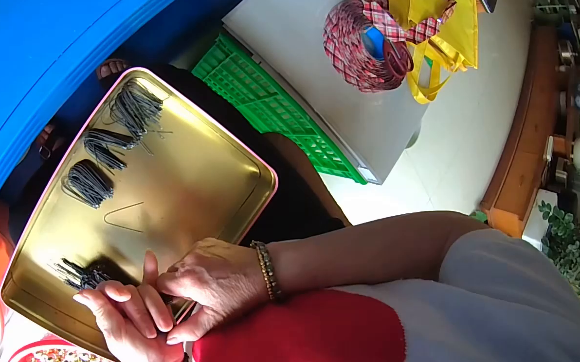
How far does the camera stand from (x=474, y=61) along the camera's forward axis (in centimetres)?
59.4

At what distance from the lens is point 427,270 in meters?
0.239

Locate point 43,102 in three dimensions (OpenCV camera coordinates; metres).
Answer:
(-0.214, -0.080, 0.195)

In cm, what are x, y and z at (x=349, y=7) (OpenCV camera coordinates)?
(13.4, -33.5, 50.4)

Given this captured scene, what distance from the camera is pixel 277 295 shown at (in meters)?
0.254

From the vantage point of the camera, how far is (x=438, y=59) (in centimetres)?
67.0

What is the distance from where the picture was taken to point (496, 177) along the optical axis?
1748mm

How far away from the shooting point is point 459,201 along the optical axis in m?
1.515

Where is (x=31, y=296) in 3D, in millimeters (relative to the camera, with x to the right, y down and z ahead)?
(-306, 136, 238)

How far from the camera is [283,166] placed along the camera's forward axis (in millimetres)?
473

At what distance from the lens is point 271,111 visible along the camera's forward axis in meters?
0.709

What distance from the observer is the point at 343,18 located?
0.500 m
